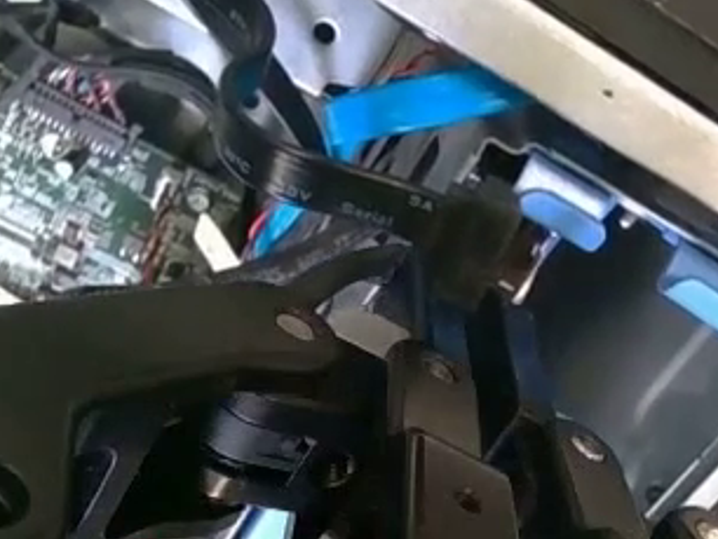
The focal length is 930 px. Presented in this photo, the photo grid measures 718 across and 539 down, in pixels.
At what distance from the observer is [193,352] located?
9.9 cm

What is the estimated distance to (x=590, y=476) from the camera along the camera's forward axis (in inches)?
4.58

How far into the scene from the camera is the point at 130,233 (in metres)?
0.31

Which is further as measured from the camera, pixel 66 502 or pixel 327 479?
pixel 327 479

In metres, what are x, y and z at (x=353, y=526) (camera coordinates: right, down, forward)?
(-0.001, 0.027, 0.098)

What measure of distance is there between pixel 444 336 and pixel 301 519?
37 mm

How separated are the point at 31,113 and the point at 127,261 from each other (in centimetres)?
5.4

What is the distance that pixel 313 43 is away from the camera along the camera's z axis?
0.20m

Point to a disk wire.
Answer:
(289, 160)

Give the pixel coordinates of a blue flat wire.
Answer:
(414, 106)

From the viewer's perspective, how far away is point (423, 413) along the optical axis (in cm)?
11.1

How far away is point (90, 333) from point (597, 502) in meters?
0.06

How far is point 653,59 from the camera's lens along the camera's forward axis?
130 mm

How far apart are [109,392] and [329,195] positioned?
0.04 metres

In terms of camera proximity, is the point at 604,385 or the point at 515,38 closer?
the point at 515,38

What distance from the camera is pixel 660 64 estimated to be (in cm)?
13.0

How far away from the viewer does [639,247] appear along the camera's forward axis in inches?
9.17

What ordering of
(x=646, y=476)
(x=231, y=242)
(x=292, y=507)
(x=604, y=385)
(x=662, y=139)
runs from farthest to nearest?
(x=231, y=242)
(x=604, y=385)
(x=646, y=476)
(x=662, y=139)
(x=292, y=507)

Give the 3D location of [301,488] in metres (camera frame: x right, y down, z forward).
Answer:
(-0.007, 0.026, 0.111)
